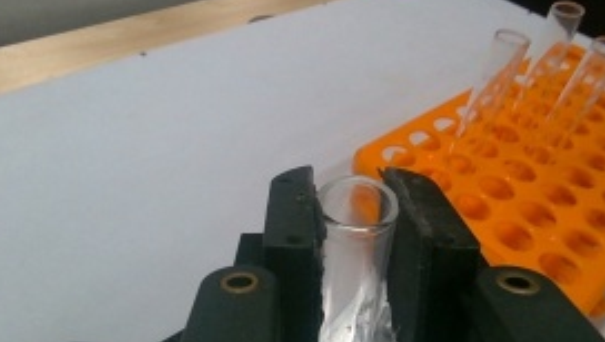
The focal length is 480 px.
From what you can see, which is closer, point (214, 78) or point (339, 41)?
point (214, 78)

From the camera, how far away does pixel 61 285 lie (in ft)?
0.733

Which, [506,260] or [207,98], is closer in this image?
[506,260]

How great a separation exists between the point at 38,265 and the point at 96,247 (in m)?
0.027

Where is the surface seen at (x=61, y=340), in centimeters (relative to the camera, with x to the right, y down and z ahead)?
(-10.4, 7.4, 20.3)

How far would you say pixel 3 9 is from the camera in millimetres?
1729

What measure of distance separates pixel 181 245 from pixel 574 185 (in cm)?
21.0

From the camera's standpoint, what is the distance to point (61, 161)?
28.8 cm

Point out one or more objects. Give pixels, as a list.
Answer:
- glass tube (348, 269)

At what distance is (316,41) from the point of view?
1.432ft

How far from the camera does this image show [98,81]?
35.6 centimetres

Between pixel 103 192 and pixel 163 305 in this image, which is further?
pixel 103 192

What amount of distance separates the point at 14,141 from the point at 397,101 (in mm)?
265

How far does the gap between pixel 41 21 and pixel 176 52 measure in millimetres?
1604

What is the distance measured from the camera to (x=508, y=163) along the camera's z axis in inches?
10.02

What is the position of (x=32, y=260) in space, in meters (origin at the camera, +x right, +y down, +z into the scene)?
(-0.132, 0.044, 0.232)

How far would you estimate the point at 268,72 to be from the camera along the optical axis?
38.8cm

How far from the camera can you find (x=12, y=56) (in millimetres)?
402
